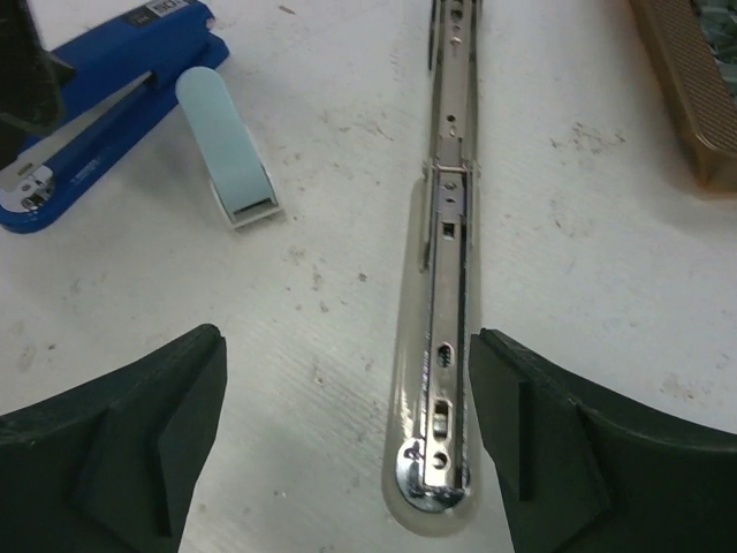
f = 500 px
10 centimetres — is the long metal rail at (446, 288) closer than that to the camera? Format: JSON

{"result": false}

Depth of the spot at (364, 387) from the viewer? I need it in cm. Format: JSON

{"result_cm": 21.0}

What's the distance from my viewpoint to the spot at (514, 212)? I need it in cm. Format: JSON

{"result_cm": 24.2}

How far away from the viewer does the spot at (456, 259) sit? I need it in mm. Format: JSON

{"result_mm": 204}

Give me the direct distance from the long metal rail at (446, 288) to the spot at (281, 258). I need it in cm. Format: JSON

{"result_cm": 8.1}

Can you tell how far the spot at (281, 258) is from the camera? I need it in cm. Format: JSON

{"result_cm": 23.5}

